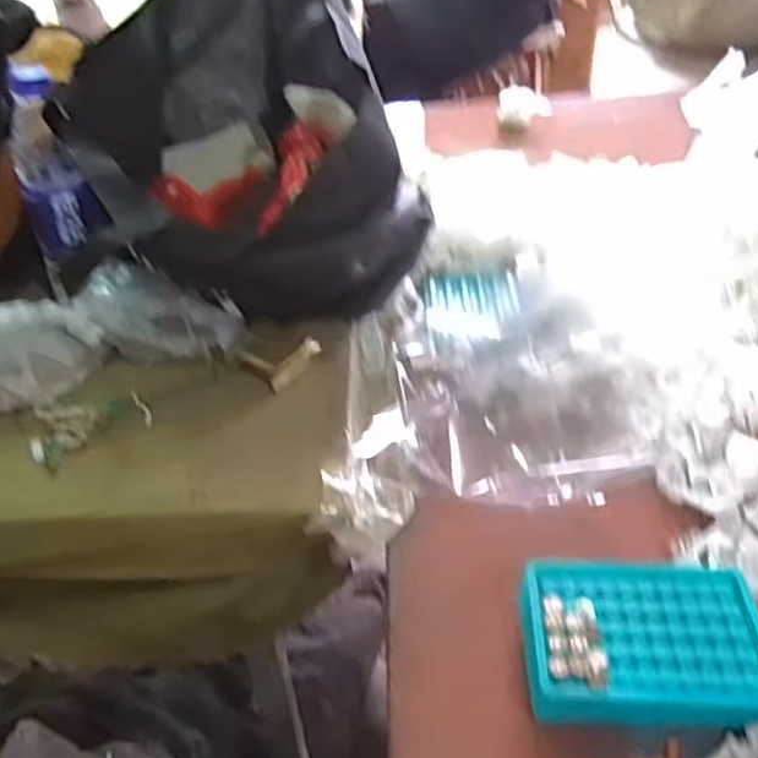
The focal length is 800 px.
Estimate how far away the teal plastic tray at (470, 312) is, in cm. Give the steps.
Endpoints: (422, 305), (521, 305)
True size: about 9.7 cm
Size in the image = 521 - 422 = 99 px
Depth = focal length * true size / size in the image = 800 * 9.7 / 99 = 78.4 cm
